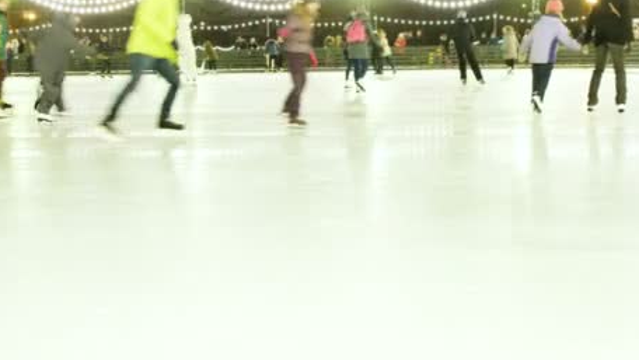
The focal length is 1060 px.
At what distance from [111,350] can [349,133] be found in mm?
6516

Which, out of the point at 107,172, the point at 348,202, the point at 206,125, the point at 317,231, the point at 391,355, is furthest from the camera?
the point at 206,125

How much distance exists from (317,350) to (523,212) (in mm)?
2327

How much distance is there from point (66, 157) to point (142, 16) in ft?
6.55

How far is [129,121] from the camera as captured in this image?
1086 centimetres

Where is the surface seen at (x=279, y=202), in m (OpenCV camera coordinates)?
(-0.19, 0.11, 4.97)

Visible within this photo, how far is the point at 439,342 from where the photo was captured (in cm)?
256

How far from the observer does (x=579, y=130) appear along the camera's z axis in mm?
8948

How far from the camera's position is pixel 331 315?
2822 millimetres

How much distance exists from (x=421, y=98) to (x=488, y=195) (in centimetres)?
995

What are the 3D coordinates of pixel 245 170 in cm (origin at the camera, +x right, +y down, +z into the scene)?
(-44, -6, 633)

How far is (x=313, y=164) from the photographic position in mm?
6565

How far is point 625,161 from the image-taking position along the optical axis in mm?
6663

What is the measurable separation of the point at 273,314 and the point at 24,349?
2.20ft

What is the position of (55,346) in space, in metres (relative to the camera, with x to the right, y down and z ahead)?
(-0.63, 0.40, 2.53)

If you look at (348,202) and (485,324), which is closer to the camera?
(485,324)

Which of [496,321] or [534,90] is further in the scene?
[534,90]

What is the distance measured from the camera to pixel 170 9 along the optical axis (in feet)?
28.9

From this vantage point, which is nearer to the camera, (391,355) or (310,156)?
(391,355)

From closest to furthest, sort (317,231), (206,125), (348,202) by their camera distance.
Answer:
1. (317,231)
2. (348,202)
3. (206,125)

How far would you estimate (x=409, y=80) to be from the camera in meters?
23.4

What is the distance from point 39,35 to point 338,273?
27.1 ft

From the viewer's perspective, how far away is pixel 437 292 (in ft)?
10.2
